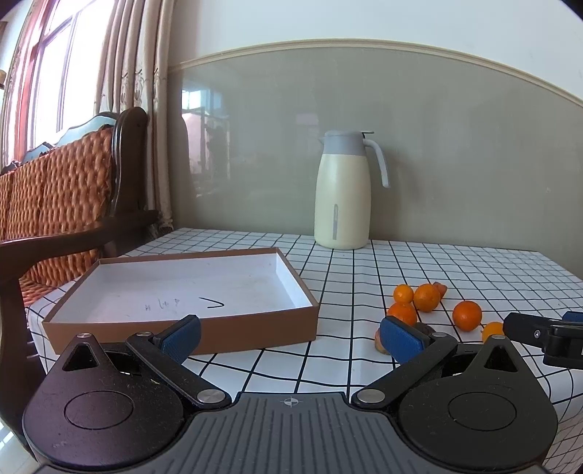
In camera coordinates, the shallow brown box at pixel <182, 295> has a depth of 0.389 m.
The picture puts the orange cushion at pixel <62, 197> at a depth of 0.681 m.
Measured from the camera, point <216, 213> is 0.813 m away.
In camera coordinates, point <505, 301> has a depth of 0.353 m.
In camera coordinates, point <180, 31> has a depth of 0.664 m.
